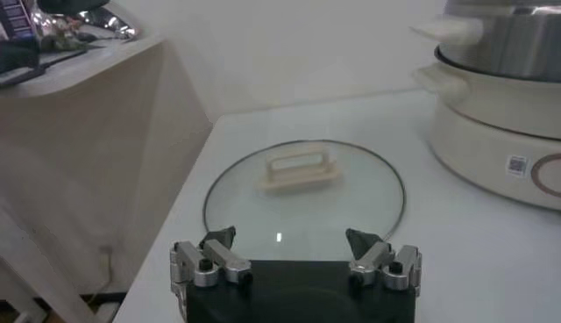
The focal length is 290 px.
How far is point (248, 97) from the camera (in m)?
0.68
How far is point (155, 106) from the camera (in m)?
0.69
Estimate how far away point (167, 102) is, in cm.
68.8
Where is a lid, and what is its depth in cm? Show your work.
Position in the image: (304, 190)
Edge pixels: (206, 200), (405, 200)
Span in pixels = 405 - 206 = 199 px
Real span ~ 27.5 cm
Depth = focal length * real span / span in pixels = 290 * 27.5 / 199 = 40.1 cm
